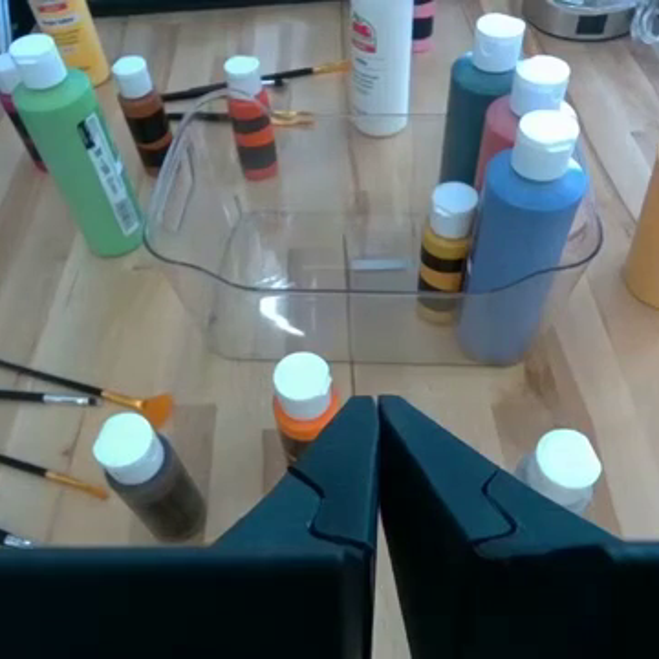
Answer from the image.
Q: Jaw opening for the smooth white cap at 127,447 in m? Just the number.
A: 0.031
Q: In the actual world, the white bottle at 372,79 is how far from the smooth white cap at 127,447 in m? Just the number.
A: 0.374
Q: Is it the white bottle at 372,79 or the smooth white cap at 127,447 that's closer to the camera?
A: smooth white cap
